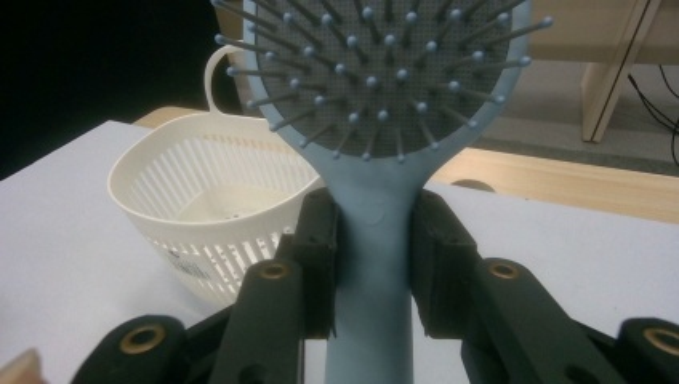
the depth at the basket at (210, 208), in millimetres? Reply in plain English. The depth is 326 millimeters.
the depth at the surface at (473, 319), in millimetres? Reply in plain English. The depth is 74 millimeters.
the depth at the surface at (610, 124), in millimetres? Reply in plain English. The depth is 1528 millimeters.
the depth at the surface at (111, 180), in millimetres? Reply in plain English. The depth is 226 millimeters.
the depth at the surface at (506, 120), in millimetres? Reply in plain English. The depth is 1657 millimeters.
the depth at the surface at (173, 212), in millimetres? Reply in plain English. The depth is 294 millimeters.
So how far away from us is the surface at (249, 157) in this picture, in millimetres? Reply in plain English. About 296 millimeters.
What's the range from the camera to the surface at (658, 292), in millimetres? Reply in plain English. Close to 231 millimeters.
